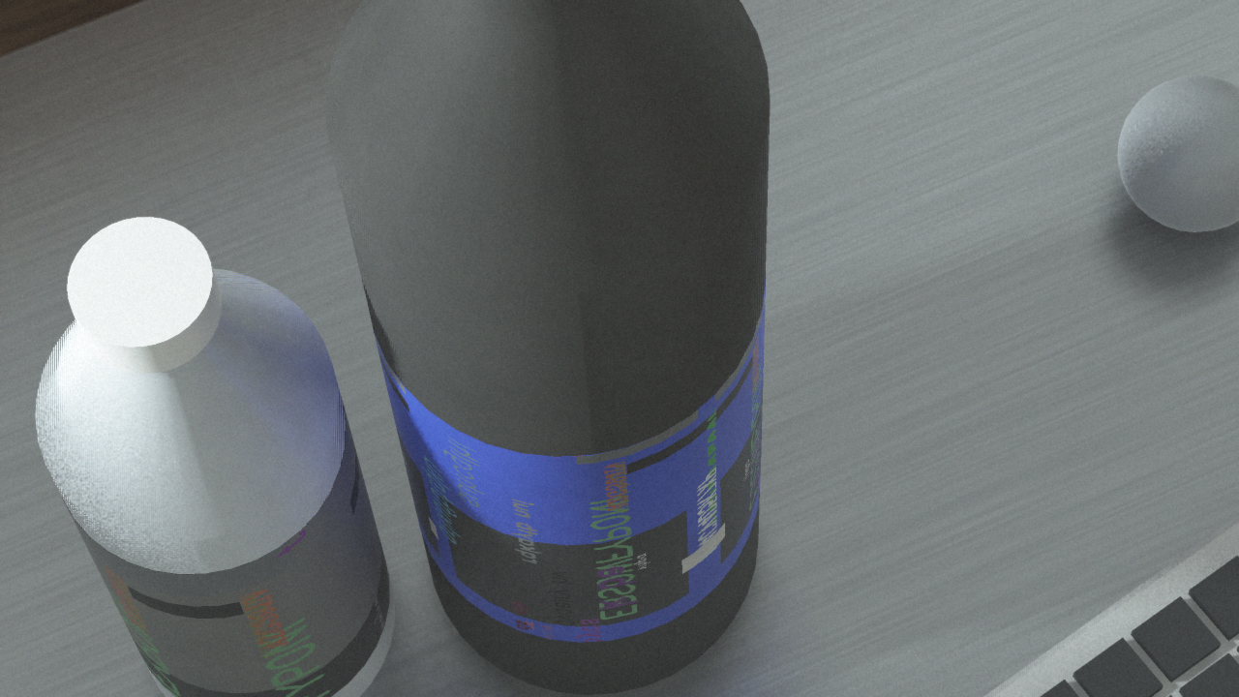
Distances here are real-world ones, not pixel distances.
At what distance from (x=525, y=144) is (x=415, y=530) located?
0.268m

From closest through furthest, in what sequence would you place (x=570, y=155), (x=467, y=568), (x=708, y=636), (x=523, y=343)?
(x=570, y=155) → (x=523, y=343) → (x=467, y=568) → (x=708, y=636)

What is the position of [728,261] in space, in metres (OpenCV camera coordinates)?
(0.022, -0.017, 0.616)

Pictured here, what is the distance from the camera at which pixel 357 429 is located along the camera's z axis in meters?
0.833

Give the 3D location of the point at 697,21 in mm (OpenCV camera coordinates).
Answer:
(15, -62, 583)

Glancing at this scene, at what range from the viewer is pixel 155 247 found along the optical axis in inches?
25.06

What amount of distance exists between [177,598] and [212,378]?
76 mm

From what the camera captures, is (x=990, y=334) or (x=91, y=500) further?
(x=990, y=334)

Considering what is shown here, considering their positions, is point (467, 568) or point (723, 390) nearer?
point (723, 390)

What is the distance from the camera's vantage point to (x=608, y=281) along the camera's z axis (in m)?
0.588

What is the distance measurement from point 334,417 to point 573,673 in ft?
0.428

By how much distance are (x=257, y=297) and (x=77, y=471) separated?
5.5 centimetres

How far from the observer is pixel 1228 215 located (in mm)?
827

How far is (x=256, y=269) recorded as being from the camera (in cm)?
85.5

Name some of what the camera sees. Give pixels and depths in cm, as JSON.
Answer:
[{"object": "bottle", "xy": [213, 473], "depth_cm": 66.3}]

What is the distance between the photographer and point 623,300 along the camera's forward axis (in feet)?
1.958

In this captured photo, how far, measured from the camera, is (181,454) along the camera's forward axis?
658 millimetres

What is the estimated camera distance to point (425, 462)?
70.0 cm
